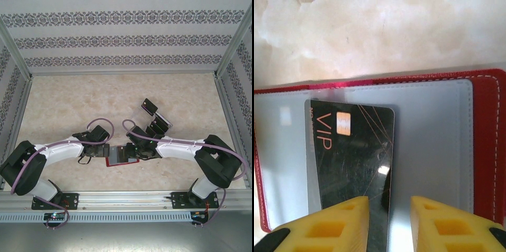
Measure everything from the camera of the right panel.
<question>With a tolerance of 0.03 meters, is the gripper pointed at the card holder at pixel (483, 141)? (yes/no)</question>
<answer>No.</answer>
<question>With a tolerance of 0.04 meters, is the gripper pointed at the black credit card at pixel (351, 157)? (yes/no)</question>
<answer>Yes.</answer>
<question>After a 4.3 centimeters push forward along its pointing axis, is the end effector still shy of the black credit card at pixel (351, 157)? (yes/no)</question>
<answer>No.</answer>
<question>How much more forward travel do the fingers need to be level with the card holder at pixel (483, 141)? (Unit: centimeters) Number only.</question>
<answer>0.6</answer>
